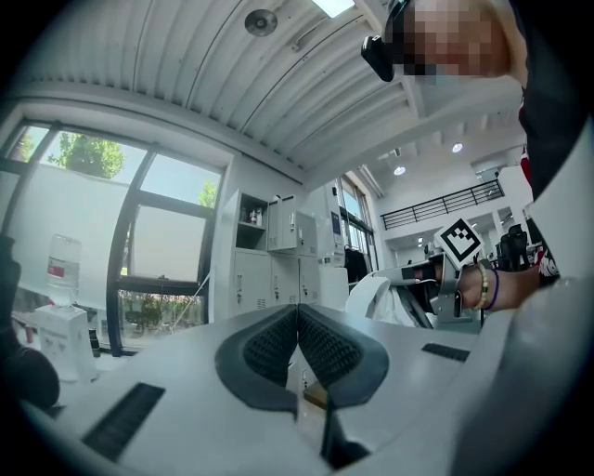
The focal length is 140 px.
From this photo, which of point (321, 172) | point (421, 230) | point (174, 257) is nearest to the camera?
point (174, 257)

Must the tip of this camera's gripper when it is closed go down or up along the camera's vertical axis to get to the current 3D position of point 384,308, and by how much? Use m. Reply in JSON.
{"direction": "down", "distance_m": 0.068}

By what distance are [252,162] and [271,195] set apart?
1.846ft

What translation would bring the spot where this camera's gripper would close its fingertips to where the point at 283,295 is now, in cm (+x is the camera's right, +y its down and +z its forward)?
(-12.8, 45.5, 103.2)

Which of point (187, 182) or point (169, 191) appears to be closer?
point (169, 191)

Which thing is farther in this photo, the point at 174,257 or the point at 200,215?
the point at 200,215

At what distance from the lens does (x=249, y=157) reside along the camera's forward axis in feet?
5.901

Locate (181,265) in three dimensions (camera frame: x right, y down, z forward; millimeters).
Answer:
(-1326, 338, 1316)

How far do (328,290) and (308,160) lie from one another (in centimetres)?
207.3

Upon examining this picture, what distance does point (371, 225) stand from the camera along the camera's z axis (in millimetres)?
4706

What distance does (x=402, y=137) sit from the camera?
1358 mm

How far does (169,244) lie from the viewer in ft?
4.087

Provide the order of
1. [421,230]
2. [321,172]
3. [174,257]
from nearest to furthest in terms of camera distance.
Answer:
[174,257]
[321,172]
[421,230]

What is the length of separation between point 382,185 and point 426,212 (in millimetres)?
1881

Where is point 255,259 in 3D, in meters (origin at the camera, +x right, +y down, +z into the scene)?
(-0.319, 0.183, 1.035)

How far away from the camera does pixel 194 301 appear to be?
1.282 metres

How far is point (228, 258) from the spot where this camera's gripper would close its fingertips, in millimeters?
965

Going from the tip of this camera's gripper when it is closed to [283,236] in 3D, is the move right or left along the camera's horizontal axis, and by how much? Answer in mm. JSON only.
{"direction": "left", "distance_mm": 118}

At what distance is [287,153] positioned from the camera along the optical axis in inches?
81.74

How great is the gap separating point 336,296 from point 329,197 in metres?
2.323

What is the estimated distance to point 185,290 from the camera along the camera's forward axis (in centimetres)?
120.8

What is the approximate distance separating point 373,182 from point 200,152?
5.115 meters

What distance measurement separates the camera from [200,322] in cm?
126.8

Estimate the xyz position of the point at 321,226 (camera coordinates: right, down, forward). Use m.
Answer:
(0.453, -0.179, 2.613)

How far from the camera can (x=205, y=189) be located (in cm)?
161.4

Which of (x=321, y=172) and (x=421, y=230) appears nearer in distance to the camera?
(x=321, y=172)

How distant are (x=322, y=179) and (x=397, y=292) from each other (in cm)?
241.1
